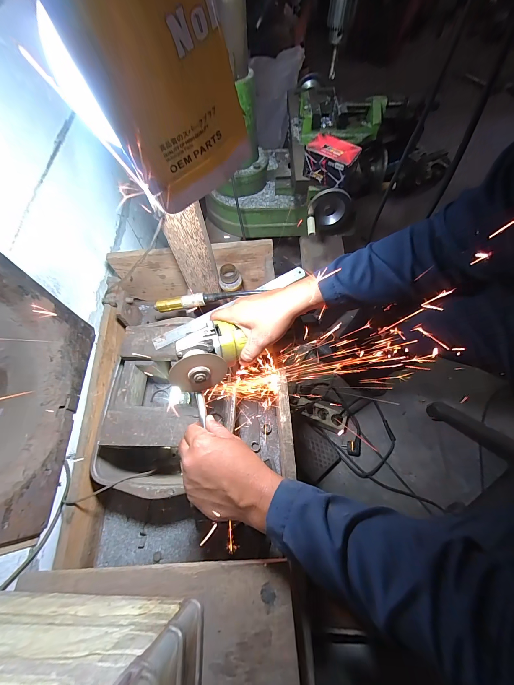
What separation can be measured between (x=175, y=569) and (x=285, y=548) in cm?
15.5

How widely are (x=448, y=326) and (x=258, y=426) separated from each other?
385mm

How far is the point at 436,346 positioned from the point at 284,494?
345mm

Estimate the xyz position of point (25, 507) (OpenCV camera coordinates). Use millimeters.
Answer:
(-329, 237, 374)

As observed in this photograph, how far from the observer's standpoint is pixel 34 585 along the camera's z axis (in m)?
0.31

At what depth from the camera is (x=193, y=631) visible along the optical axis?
256 millimetres

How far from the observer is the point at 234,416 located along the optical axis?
0.47 metres

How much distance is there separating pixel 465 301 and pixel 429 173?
4.016ft

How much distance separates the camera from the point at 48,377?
463 mm

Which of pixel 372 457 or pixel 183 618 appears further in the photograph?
pixel 372 457

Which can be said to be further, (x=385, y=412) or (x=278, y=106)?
(x=278, y=106)

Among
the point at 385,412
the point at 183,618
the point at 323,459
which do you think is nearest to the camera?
the point at 183,618

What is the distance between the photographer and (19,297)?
0.40 m

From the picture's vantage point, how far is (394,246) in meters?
0.37

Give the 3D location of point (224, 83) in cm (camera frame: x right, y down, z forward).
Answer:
(-1.7, -13.5, 14.4)

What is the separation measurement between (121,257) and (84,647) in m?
0.56

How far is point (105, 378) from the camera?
53.8cm

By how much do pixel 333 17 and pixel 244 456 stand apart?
0.80m

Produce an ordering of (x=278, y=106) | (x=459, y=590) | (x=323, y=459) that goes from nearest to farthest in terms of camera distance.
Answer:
(x=459, y=590) → (x=323, y=459) → (x=278, y=106)

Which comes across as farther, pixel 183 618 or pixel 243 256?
pixel 243 256

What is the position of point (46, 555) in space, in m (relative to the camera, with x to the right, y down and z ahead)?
(-0.332, 0.337, 0.410)

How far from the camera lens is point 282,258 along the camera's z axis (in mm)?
1199

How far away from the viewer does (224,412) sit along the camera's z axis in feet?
1.85
